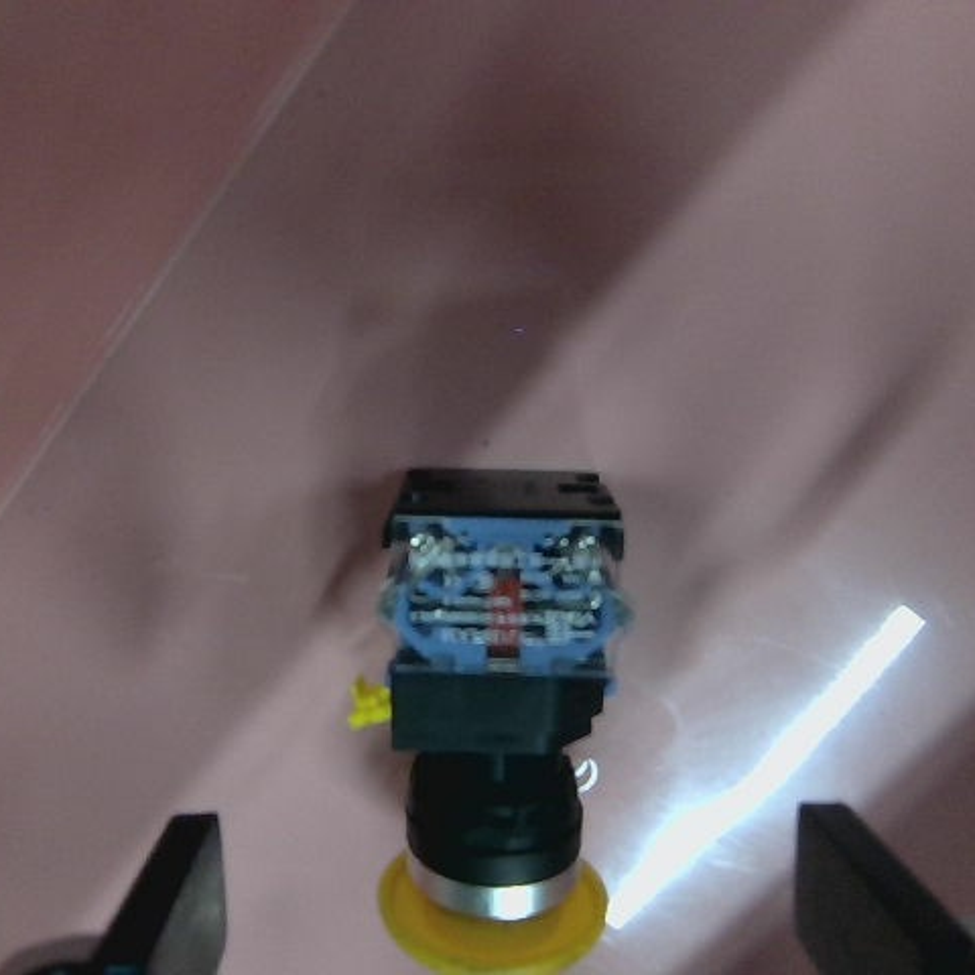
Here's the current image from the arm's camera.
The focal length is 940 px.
In the wrist view, how should the gripper be shifted to sit in line with the button near x=500, y=671?
Left by 2 millimetres, then up by 34 millimetres
